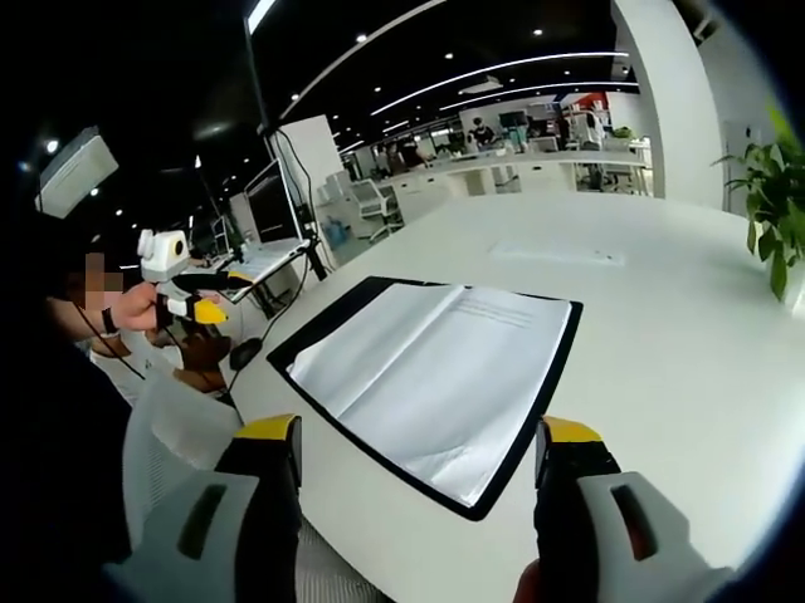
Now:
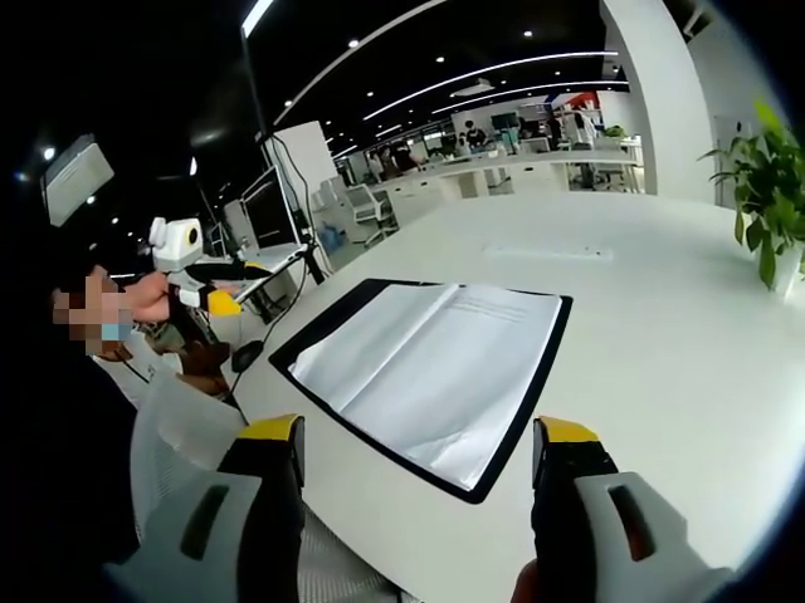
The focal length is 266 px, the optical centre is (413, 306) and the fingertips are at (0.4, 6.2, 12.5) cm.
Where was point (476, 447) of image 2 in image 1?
[478, 463]
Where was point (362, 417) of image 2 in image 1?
[361, 424]
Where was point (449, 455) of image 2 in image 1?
[450, 470]
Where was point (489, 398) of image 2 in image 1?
[493, 410]
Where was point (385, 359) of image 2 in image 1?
[387, 363]
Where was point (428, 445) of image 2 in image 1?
[429, 458]
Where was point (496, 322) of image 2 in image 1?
[502, 327]
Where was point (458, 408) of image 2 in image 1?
[462, 419]
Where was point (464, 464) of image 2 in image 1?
[466, 480]
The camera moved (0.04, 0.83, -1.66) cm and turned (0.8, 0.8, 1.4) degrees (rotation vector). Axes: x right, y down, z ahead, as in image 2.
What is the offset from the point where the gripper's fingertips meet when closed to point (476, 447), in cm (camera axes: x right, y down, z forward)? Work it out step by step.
In image 1: (478, 463)
Lens distortion: too large to triangulate
Depth by eye ≈ 21.1 cm
Right of the camera ≈ 5.6 cm
Down from the camera ≈ 12.7 cm
Offset = (right, down, depth) − fingertips = (5.6, 12.7, 21.1) − (0.4, 6.2, 12.5) = (5.2, 6.5, 8.6) cm
If I closed now, would that point be between the fingertips? no
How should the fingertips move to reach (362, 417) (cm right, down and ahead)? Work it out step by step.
In image 1: (361, 424)
Lens distortion: too large to triangulate
Depth by eye ≈ 28.8 cm
Right of the camera ≈ -5.9 cm
Down from the camera ≈ 13.0 cm
Offset = (right, down, depth) − fingertips = (-5.9, 13.0, 28.8) − (0.4, 6.2, 12.5) = (-6.3, 6.8, 16.3) cm
If I closed now, would that point be between the fingertips? no
